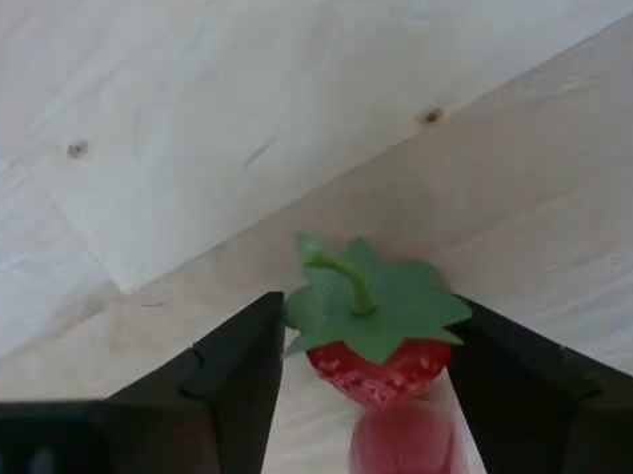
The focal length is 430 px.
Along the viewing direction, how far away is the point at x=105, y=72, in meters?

~0.100 meters

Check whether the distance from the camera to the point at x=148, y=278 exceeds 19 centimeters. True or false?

false

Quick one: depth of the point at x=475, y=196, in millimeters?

~99 millimeters

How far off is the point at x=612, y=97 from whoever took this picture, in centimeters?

~8.9 centimeters

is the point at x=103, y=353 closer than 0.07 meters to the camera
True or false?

false

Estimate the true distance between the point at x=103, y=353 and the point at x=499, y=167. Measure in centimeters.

~11.9 centimeters

